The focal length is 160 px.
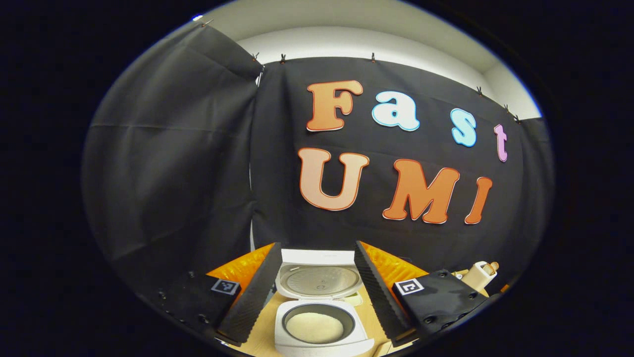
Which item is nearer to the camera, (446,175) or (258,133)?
(446,175)

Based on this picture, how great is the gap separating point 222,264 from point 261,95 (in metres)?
1.087

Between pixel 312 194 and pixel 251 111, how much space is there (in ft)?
2.062

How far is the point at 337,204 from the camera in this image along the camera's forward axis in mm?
733

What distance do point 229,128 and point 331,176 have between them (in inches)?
21.58

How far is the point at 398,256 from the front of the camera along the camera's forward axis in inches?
25.80

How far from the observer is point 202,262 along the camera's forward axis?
47.4 centimetres

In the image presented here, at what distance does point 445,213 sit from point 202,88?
1254 mm

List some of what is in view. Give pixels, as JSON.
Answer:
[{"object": "white rice cooker", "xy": [322, 322]}]

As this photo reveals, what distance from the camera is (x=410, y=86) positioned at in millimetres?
573

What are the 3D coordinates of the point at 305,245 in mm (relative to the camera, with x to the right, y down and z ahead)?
(-65, 421, 829)

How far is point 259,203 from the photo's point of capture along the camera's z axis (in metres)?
0.856

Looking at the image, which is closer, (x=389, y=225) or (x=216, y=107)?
(x=216, y=107)

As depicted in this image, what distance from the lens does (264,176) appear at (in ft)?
2.725

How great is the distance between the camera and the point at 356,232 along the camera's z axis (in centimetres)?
71.8

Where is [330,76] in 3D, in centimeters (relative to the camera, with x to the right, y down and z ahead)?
(7.2, -63.5, 68.2)

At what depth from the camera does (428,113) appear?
0.566 m

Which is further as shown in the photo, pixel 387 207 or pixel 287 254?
pixel 387 207
